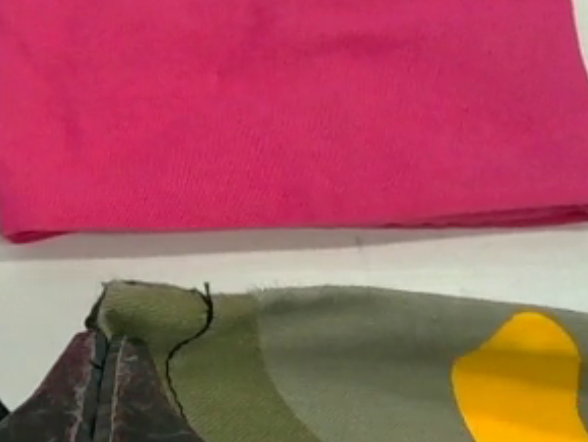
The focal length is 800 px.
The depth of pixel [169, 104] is 41.9 cm.
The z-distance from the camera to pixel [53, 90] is 40.7 cm.
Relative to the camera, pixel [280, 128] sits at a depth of 42.7 cm.
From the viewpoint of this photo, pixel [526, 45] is 48.2 cm away.
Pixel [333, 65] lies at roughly 45.1 cm from the camera.
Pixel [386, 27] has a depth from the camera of 46.5 cm.
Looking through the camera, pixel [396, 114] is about 44.5 cm away.
